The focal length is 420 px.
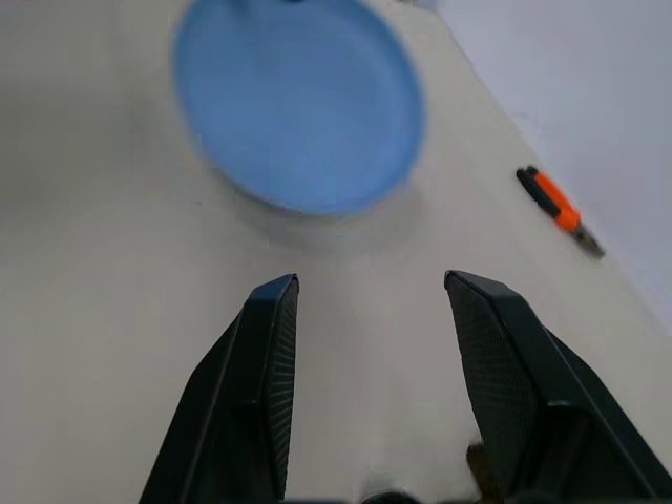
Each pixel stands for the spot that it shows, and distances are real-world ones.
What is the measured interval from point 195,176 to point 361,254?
136mm

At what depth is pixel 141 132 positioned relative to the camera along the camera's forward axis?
28.0 centimetres

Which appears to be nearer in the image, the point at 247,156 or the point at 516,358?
the point at 516,358

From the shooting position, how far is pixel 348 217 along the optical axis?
1.131ft

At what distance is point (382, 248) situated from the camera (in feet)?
1.129

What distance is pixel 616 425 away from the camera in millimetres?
60

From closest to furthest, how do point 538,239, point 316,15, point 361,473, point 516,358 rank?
point 516,358
point 361,473
point 316,15
point 538,239

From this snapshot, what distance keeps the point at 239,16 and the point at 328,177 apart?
0.432 ft

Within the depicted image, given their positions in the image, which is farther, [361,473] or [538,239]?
[538,239]

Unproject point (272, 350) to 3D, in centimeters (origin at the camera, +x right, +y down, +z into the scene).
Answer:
(-1.0, 1.6, 6.8)

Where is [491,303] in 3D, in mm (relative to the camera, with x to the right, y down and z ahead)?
(29, 9, 76)

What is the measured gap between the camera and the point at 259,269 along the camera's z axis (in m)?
0.273

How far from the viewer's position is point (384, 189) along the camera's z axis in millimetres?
317

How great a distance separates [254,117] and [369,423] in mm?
224

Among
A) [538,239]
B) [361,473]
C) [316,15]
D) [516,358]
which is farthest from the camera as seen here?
[538,239]

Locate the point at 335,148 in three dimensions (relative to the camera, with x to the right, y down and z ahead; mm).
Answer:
(3, -81, 323)

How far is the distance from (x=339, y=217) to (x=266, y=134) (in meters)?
0.088

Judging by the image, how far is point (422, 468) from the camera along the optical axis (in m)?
0.256

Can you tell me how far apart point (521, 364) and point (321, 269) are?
0.238 meters

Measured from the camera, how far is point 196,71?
276 mm

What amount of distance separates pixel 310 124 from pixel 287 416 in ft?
0.912

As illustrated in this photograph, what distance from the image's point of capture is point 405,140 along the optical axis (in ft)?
1.111

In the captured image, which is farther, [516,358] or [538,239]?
[538,239]
